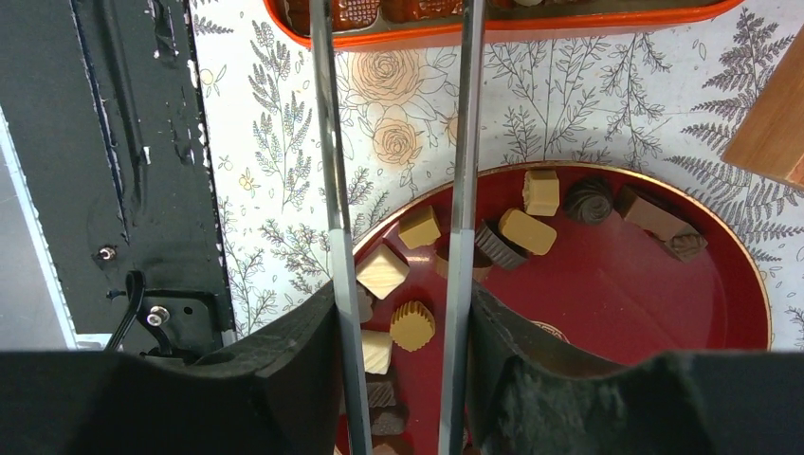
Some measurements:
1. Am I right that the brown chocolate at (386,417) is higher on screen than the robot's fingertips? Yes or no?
no
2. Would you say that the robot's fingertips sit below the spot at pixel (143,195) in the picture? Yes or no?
yes
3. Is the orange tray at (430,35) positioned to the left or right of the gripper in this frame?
right
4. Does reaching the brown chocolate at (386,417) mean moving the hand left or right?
left
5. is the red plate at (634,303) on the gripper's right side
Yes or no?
yes
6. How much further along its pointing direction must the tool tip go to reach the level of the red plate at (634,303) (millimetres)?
58
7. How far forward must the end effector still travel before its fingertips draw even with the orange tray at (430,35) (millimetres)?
95
